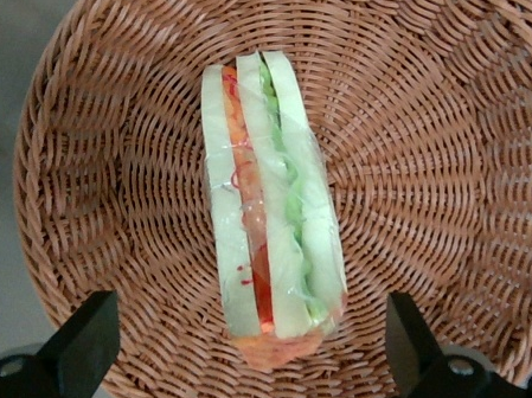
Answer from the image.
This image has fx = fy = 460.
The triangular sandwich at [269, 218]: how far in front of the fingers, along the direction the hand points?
Measured along the approach axis, the fingertips are short of the triangular sandwich at [269, 218] by 0.8 inches.

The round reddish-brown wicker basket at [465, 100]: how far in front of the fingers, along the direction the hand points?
Measured along the approach axis, the fingertips are short of the round reddish-brown wicker basket at [465, 100] by 4.3 inches.

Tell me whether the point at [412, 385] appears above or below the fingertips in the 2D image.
The point at [412, 385] appears below the fingertips in the 2D image.

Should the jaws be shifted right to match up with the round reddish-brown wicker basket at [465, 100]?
Yes

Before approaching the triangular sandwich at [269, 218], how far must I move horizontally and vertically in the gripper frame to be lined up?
The in-plane displacement from the gripper axis to the triangular sandwich at [269, 218] amounts to 0.2 inches to the right and 0.9 inches up.

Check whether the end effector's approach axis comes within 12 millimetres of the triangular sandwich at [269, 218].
No

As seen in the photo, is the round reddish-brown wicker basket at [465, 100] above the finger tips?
Yes.

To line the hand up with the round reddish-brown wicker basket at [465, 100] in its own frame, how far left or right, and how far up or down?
To line the gripper up with the round reddish-brown wicker basket at [465, 100] in its own frame, it should move 4.4 inches to the right and 2.6 inches up.

